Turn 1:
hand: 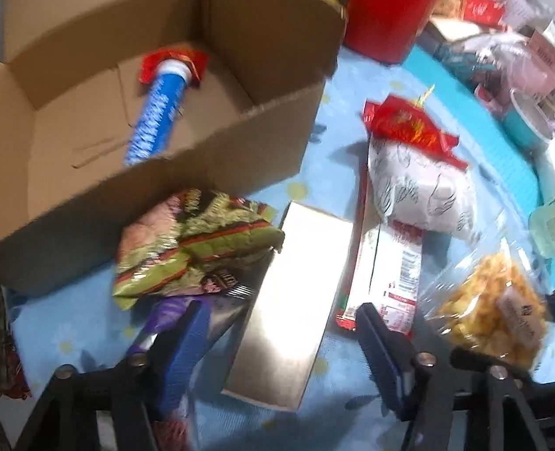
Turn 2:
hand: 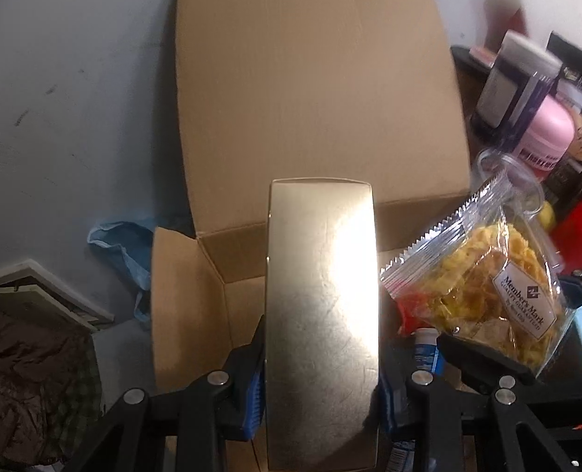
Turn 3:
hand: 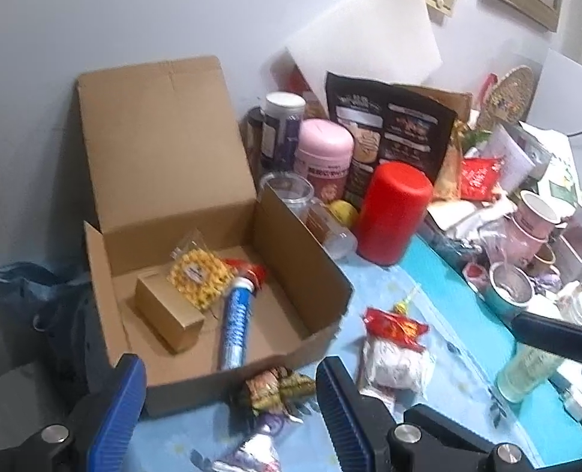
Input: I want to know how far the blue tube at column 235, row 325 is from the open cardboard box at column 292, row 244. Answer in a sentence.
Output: The blue tube at column 235, row 325 and the open cardboard box at column 292, row 244 are 5.2 inches apart.
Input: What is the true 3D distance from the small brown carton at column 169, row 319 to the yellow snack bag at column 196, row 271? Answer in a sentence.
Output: The segment joining the small brown carton at column 169, row 319 and the yellow snack bag at column 196, row 271 has a length of 3.4 inches.
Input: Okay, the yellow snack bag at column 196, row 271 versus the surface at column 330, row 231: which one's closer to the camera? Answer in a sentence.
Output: Weighing the yellow snack bag at column 196, row 271 against the surface at column 330, row 231 for camera distance, the nearer is the yellow snack bag at column 196, row 271.
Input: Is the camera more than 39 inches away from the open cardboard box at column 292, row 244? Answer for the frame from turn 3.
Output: No
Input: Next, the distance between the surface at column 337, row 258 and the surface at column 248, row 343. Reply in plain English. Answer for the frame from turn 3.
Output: Straight-line distance, the surface at column 337, row 258 to the surface at column 248, row 343: 8.8 inches.
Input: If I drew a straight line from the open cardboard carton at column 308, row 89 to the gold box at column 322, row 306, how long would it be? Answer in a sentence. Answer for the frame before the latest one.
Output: The open cardboard carton at column 308, row 89 and the gold box at column 322, row 306 sit about 6.2 inches from each other.
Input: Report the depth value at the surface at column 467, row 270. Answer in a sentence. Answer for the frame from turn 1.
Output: The surface at column 467, row 270 lies at roughly 5.1 inches from the camera.
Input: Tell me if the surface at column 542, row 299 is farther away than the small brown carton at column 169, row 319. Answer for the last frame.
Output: Yes
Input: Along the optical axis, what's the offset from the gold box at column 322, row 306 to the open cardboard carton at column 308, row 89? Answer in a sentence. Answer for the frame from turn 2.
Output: Subtracting the depth of the gold box at column 322, row 306 from that of the open cardboard carton at column 308, row 89 gives 3.8 inches.
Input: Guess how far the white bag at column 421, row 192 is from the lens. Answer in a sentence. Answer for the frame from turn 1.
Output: The white bag at column 421, row 192 sits 5.9 inches from the camera.
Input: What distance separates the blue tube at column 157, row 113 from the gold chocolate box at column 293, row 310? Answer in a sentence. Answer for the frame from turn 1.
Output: The blue tube at column 157, row 113 and the gold chocolate box at column 293, row 310 sit about 6.6 inches from each other.
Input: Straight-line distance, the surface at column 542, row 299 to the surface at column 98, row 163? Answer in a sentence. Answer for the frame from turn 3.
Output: Between the surface at column 542, row 299 and the surface at column 98, row 163, the distance is 29.3 inches.
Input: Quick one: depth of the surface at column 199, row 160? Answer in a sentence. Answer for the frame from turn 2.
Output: The depth of the surface at column 199, row 160 is 7.2 inches.
